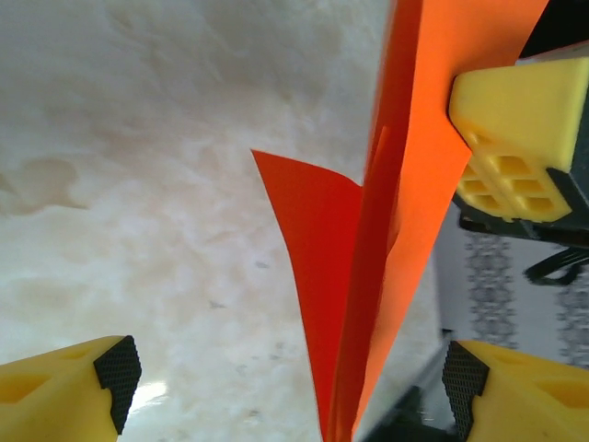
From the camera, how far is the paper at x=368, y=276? ~10.1 cm
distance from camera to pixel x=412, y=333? ~53.9 cm
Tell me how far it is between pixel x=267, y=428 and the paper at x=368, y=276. ~23.6 cm
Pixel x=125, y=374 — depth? ~8.8 cm
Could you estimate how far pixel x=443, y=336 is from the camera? ~66.9 cm
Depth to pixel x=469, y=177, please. ~13.6 cm
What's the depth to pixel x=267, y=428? ~28.3 cm
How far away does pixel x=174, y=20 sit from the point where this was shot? ~23.6 cm
